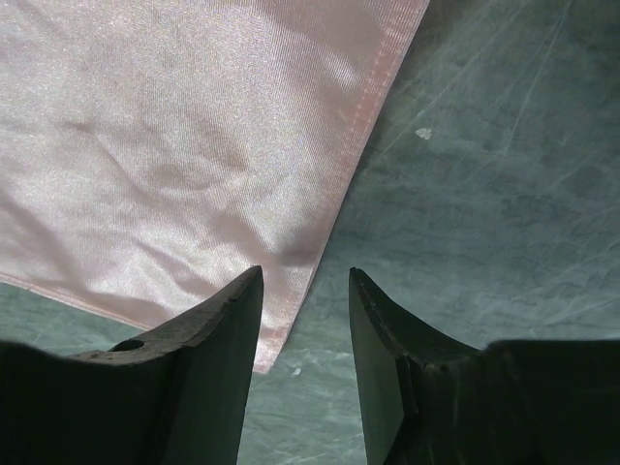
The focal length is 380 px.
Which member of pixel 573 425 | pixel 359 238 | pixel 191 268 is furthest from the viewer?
pixel 191 268

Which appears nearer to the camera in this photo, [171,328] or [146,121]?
[171,328]

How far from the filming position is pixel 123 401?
5.1cm

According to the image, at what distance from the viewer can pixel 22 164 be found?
0.155 meters

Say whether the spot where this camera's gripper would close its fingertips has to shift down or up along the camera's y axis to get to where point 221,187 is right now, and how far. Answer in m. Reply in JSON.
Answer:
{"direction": "up", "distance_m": 0.035}

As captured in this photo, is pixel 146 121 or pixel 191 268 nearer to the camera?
pixel 146 121

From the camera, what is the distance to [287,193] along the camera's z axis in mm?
147

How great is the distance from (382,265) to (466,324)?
5.4 centimetres

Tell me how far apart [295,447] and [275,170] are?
22.3cm

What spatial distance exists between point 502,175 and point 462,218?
2.1cm

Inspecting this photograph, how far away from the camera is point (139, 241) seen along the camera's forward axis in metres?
0.173

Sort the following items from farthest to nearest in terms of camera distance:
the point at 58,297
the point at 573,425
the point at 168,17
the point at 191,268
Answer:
the point at 58,297 > the point at 191,268 > the point at 168,17 > the point at 573,425

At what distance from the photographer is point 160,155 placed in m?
0.145

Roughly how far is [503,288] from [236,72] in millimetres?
137

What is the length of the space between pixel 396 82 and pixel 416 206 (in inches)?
1.86

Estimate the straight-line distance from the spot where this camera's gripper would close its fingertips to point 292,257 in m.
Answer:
0.019

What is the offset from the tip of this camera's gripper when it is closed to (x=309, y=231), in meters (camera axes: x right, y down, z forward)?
(0.002, -0.018, 0.006)

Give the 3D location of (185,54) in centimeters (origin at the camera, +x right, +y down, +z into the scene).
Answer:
(-4.2, -5.6, 12.2)

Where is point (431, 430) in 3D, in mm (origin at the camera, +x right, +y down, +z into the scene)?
(16, 28, 52)

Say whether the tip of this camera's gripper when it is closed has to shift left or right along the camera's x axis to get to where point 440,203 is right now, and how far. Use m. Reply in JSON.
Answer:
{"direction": "right", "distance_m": 0.052}

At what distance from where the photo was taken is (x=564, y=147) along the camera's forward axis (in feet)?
0.411

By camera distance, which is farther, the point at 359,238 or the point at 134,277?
the point at 134,277

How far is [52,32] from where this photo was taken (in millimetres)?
123

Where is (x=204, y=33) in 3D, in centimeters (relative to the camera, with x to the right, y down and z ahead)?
(-3.5, -6.1, 11.7)

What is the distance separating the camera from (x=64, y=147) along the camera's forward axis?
14.8 centimetres

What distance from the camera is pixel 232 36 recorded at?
0.117m

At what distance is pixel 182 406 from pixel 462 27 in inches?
4.65
